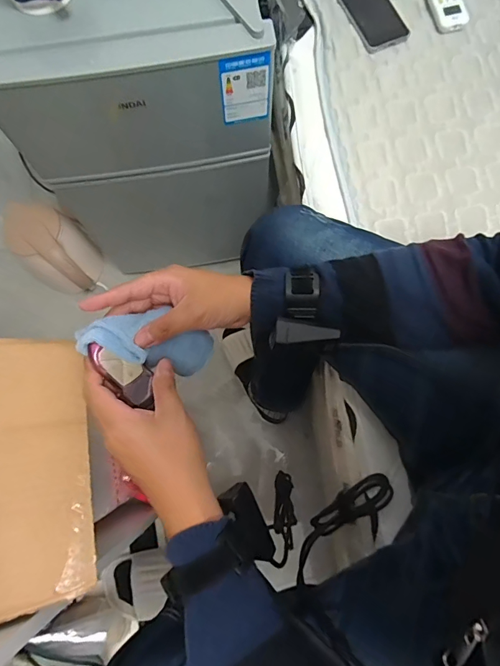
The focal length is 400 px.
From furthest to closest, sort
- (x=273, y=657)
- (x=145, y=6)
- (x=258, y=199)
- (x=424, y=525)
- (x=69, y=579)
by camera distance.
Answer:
(x=258, y=199), (x=145, y=6), (x=424, y=525), (x=69, y=579), (x=273, y=657)

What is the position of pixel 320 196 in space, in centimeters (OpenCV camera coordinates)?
(10.8, -21.1, 60.9)

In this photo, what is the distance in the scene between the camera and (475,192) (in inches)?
23.51

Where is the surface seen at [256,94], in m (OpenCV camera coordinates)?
(0.009, -0.332, 0.544)

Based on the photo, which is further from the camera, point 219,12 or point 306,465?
point 306,465

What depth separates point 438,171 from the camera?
615 millimetres

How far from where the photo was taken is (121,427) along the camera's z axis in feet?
1.175

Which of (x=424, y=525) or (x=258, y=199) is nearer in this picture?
(x=424, y=525)

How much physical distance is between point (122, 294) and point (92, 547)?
0.241 m

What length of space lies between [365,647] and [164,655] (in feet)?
0.592

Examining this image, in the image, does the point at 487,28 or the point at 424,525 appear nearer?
the point at 424,525

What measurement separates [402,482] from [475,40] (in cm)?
71.1

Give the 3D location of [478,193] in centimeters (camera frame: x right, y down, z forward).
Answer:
(34.2, -21.0, 59.5)

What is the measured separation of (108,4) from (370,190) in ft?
1.446

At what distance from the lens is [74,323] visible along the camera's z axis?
1.041 m

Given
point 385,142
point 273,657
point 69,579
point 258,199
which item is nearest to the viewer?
point 273,657

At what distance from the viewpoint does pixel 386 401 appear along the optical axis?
0.480m

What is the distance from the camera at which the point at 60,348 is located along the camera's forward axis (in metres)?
0.410

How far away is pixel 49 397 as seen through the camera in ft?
1.301

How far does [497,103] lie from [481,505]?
2.000ft

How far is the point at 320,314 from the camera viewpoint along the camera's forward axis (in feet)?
1.368

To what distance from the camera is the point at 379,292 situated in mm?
407

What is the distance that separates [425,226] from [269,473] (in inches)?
27.24
